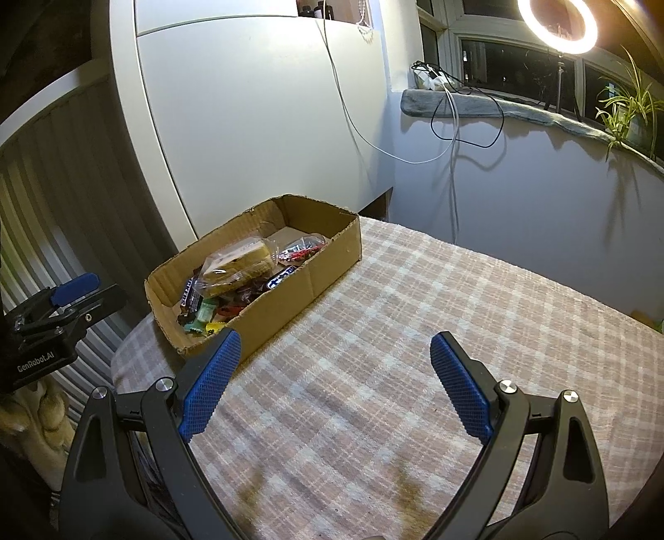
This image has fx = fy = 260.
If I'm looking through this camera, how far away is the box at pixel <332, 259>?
around 286 mm

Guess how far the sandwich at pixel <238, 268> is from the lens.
around 257 mm

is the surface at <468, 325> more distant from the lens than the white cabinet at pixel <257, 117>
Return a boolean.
false

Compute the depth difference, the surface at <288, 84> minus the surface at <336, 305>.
around 96 mm

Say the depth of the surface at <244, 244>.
around 289 mm

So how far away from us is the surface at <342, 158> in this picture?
around 573 mm

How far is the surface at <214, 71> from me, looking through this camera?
around 274 mm

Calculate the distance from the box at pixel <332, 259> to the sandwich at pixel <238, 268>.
around 103 mm

